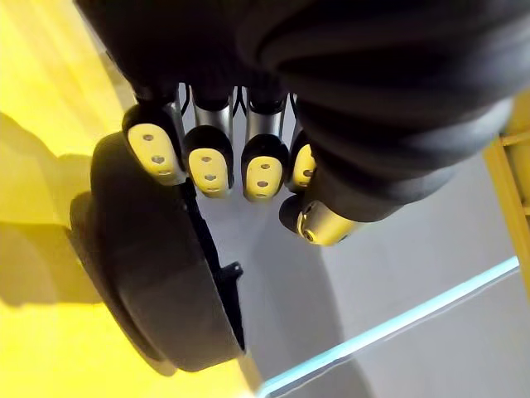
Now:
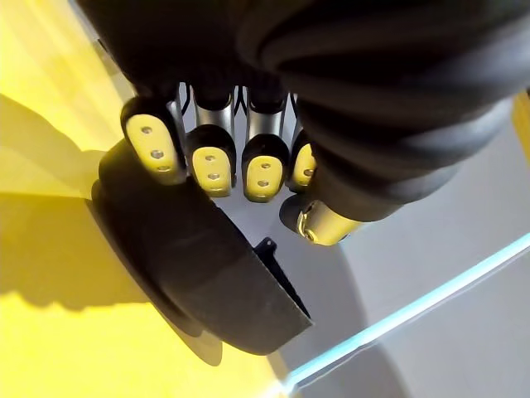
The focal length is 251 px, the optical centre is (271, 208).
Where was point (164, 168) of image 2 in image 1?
moved
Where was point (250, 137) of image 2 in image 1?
on the gripper
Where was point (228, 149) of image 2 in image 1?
on the gripper
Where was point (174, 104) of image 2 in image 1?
on the gripper
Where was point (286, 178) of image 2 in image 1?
on the gripper
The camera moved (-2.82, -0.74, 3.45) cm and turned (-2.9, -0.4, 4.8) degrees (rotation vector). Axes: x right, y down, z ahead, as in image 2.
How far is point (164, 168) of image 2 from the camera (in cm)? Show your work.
Match in image 1: it moved, so can't triangulate
Estimated depth ≈ 9.2 cm
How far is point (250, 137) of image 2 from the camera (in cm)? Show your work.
Match in image 1: it moves with the camera, so can't triangulate
Estimated depth ≈ 9.8 cm
